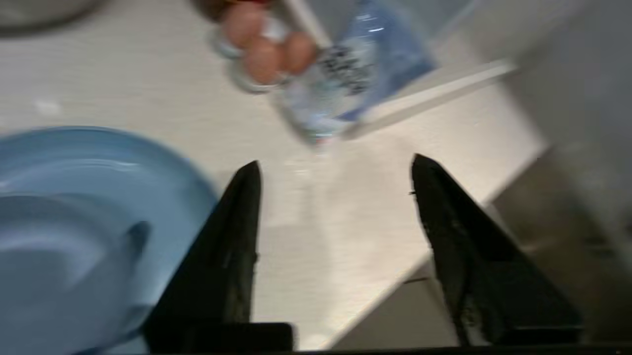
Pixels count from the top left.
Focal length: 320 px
Point (346,77) lies at roughly 26.8 cm from the camera.
The distance between the lens and the plate located at (163,173) is 27.0 cm.
In camera coordinates, point (35,195) has a depth of 23.1 cm.
Seen from the camera, point (65,126) lies at a depth of 24.1 cm.
The depth of point (25,160) is 23.2 cm.
Measured from the camera, point (141,146) is 26.1 cm away.
The estimated depth of point (104,148) from the camera is 25.4 cm.
In the real scene, the plate located at (163,173) and point (141,146) are separated by 2.7 cm, point to point.
